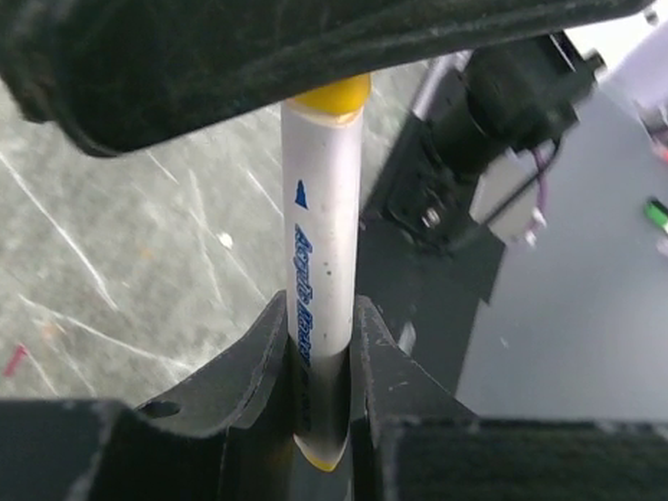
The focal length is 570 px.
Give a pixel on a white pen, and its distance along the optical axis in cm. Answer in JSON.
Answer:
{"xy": [320, 251], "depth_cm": 9.9}

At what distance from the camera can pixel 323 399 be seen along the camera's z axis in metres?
0.118

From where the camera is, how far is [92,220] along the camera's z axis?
0.338m

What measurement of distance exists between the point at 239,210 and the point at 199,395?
30.8cm

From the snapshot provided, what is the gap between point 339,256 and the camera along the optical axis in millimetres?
100

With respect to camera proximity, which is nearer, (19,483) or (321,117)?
(19,483)

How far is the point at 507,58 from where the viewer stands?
374mm

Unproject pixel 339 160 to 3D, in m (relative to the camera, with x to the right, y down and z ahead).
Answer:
(0.001, -0.014, 0.090)

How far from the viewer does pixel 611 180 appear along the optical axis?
0.595 metres

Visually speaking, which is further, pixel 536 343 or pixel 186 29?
pixel 536 343

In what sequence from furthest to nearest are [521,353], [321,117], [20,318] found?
[521,353], [20,318], [321,117]

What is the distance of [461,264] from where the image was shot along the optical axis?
17.64 inches

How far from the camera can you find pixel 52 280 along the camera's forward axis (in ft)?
1.035

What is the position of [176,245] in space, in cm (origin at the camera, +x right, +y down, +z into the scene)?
(-9.8, -0.3, 35.5)

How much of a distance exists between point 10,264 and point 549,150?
0.482m

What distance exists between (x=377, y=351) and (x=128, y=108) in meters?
0.068

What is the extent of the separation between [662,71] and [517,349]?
44.2cm

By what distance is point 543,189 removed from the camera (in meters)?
0.526
